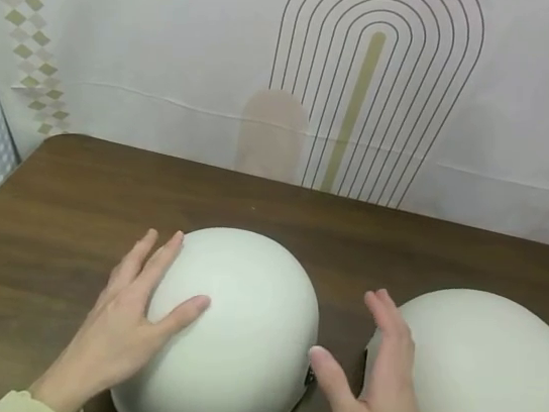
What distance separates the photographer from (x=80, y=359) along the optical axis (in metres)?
0.408

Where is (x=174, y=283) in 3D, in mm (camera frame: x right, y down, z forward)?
(-95, 80, 476)

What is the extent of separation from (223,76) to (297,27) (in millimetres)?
130

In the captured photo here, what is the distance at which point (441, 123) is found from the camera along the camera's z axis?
63.3 cm

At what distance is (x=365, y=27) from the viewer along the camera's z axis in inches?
21.95

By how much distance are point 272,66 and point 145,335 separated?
388 mm

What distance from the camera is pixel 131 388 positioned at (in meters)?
0.471

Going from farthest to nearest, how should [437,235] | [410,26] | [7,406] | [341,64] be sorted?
[437,235] > [341,64] > [410,26] > [7,406]

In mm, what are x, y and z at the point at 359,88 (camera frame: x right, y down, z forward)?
(114, -174, 623)

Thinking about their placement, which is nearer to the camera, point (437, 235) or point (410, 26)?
point (410, 26)

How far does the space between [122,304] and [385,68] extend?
42.8 centimetres

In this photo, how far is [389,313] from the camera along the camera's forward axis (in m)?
0.424

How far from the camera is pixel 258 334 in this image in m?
0.480

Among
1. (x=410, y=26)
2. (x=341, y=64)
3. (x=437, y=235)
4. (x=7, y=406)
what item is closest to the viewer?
(x=7, y=406)

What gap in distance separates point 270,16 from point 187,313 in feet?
1.259

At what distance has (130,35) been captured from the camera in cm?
62.0

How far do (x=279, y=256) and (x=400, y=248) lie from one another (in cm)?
28.1

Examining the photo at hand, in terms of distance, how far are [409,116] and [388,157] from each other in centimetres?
8.5

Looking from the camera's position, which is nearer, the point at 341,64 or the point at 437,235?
the point at 341,64

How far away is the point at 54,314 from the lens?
571mm

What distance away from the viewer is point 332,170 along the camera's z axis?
2.438 ft

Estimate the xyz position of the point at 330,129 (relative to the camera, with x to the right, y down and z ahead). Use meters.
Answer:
(0.081, -0.122, 0.679)
